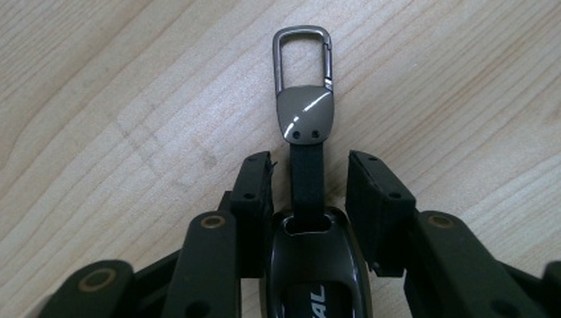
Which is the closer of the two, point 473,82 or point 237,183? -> Point 237,183.
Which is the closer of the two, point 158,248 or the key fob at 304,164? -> The key fob at 304,164.
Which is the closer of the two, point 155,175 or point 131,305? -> Point 131,305.
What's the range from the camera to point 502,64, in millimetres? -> 107 millimetres.
